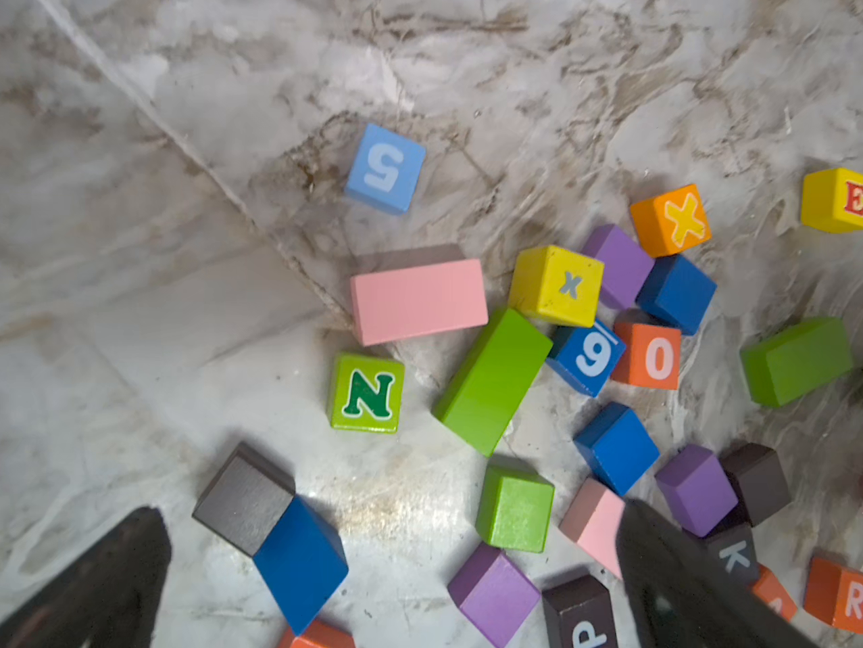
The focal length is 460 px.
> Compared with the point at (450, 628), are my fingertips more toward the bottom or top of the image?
top
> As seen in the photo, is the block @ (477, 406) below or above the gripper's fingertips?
above
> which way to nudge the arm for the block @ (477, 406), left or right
right
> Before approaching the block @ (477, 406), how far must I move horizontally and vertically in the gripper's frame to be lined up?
1.6 inches to the right / 2.4 inches down
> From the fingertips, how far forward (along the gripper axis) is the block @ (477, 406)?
3.9 inches
